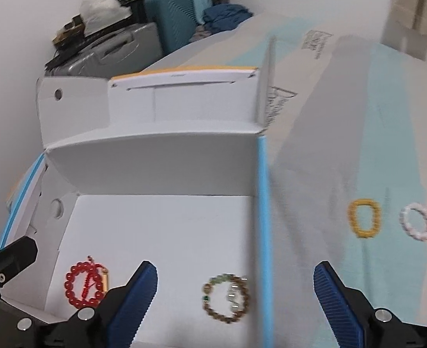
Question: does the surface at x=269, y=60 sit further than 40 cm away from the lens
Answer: no

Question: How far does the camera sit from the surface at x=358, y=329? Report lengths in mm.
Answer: 55 mm

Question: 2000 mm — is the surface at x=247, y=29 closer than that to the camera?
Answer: yes

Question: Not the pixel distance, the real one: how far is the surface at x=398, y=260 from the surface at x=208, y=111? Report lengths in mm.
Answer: 445 mm

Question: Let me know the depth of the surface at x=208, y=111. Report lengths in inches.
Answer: 19.6 in

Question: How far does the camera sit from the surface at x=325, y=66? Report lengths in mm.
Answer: 701 mm

